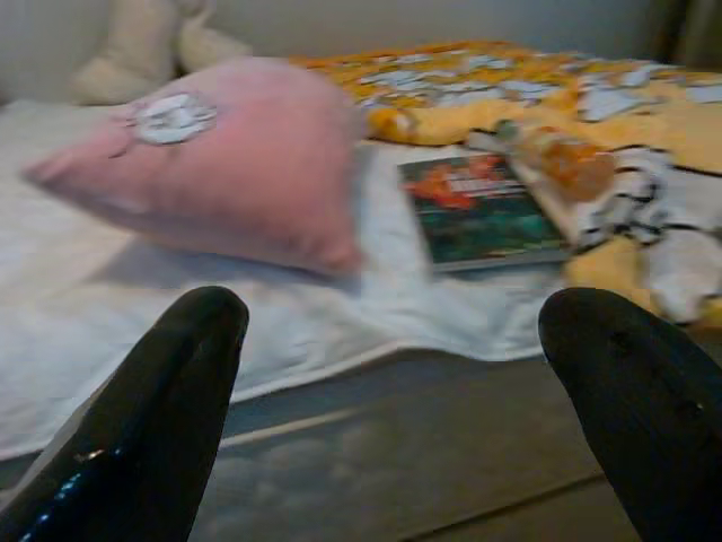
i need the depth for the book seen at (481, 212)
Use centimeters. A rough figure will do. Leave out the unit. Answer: 48
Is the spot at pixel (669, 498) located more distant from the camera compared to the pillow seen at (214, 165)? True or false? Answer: False
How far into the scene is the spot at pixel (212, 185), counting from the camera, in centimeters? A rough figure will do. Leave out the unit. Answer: 37
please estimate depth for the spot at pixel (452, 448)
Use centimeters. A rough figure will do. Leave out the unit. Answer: 45
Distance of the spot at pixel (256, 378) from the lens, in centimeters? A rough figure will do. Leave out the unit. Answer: 37
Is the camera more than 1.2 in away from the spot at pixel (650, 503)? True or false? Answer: True
